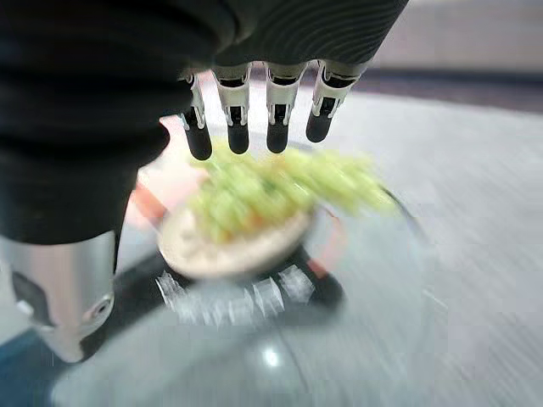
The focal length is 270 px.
The camera sees the surface at (484, 147) at a depth of 30.9 inches.
The direct distance between the surface at (305, 161) and the surface at (48, 172) works out to 12.0 inches.
Between the surface at (418, 158) and the surface at (305, 161), the greater distance from the camera belongs to the surface at (418, 158).
From the lens, the surface at (12, 91) is about 1.5 inches away.
In this image, the depth of the surface at (48, 172) is roughly 1.8 inches.
As the crow flies, the surface at (293, 43) to the surface at (12, 91) is 2.9 inches.
